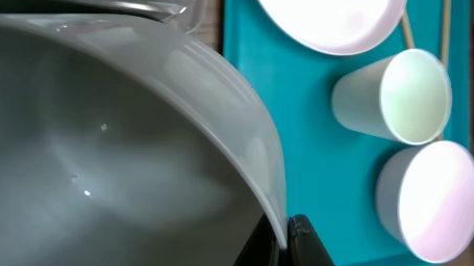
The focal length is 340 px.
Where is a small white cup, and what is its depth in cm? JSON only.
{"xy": [382, 95], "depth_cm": 25.4}
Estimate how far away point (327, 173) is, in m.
0.330
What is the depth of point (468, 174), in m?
0.360
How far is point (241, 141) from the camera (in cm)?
8.0
